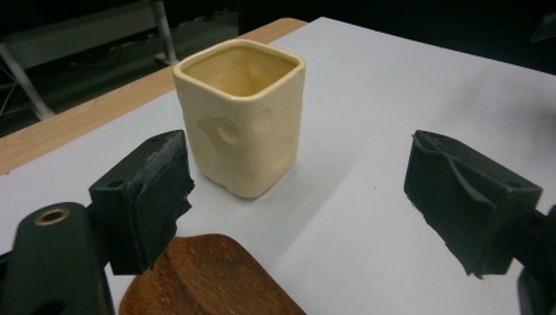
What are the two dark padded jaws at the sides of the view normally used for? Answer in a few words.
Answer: Gripping and holding objects
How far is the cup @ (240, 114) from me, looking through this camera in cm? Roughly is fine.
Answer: 19 centimeters
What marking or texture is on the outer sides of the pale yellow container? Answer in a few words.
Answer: Rounded, shallow dimples
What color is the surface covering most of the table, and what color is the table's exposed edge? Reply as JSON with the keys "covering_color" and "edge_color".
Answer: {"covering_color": "white", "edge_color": "light brown"}
